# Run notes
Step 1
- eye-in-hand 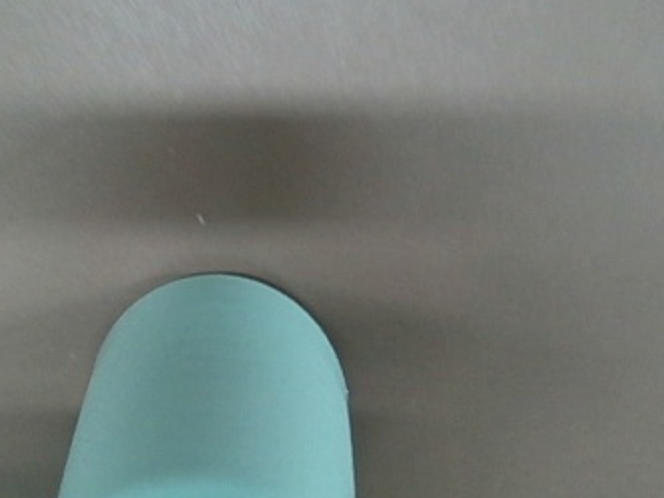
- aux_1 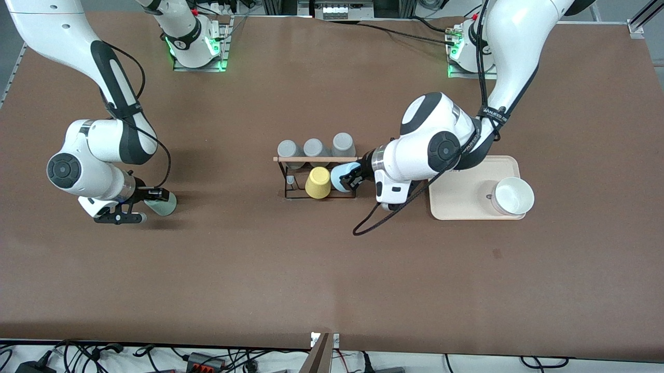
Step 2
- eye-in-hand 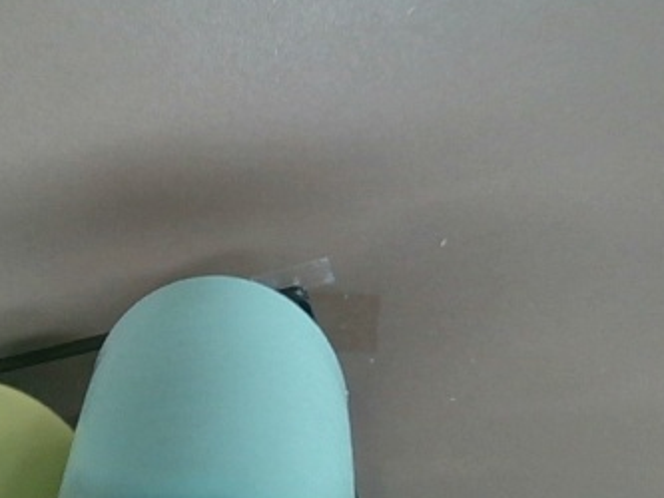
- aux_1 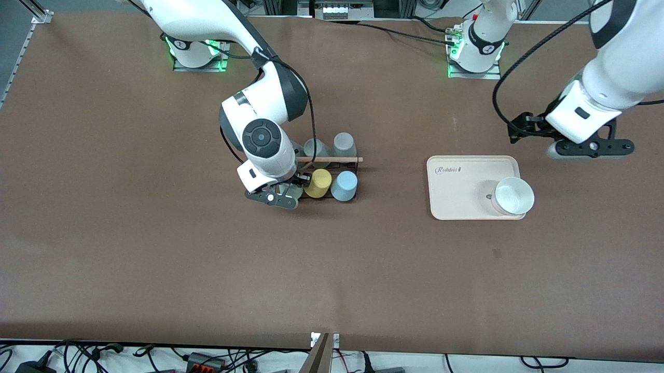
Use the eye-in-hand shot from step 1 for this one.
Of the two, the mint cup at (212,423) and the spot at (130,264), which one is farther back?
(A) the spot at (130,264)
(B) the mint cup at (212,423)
A

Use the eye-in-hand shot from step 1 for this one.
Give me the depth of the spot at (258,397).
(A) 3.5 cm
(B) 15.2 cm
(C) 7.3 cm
B

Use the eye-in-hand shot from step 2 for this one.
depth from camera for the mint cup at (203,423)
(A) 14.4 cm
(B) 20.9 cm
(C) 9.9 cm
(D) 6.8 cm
A

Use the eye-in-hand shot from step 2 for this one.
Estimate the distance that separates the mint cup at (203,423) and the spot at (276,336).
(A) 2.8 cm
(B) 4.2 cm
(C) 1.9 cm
B

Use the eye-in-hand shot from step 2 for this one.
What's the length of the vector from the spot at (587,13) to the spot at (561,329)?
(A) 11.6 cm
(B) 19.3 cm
A

